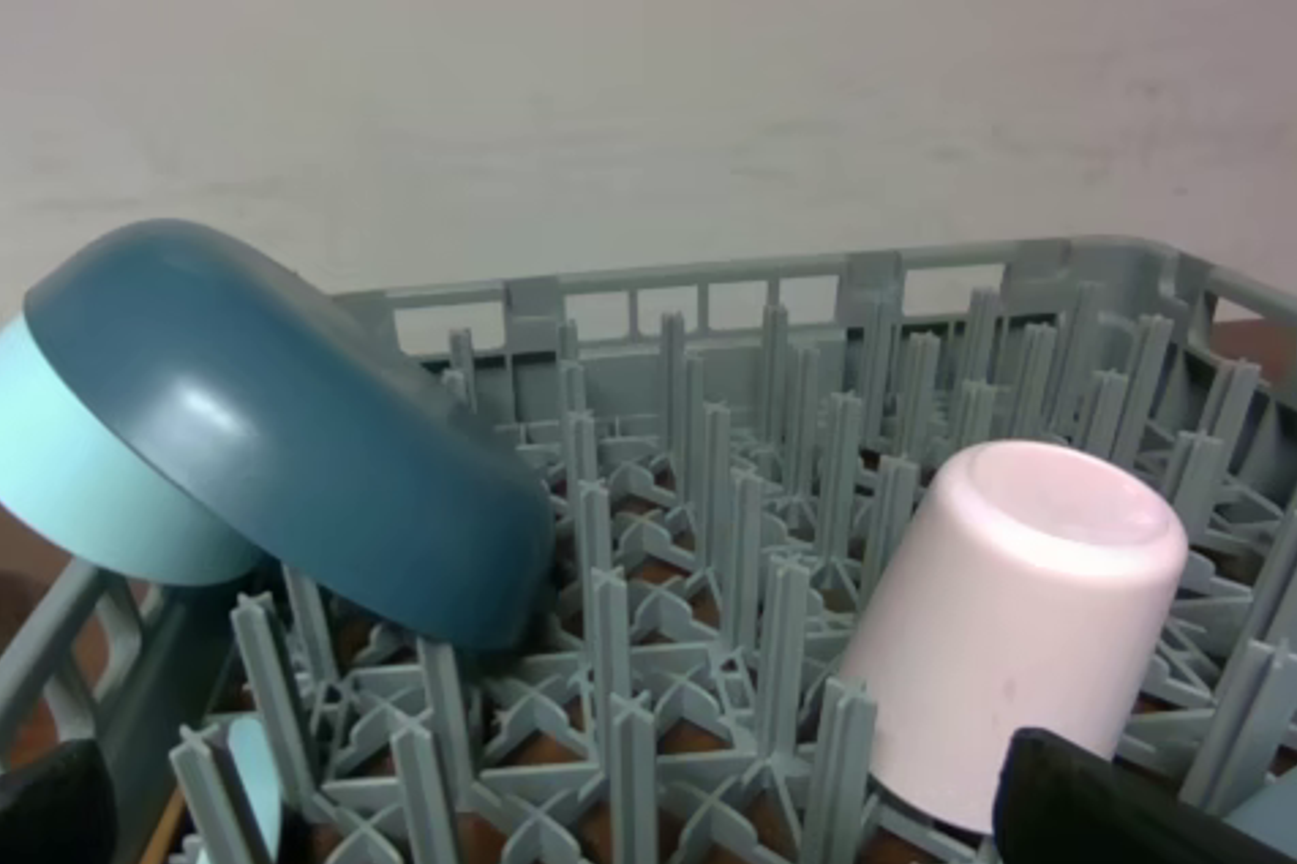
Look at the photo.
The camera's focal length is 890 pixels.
object length the pink cup - 4.1 in.
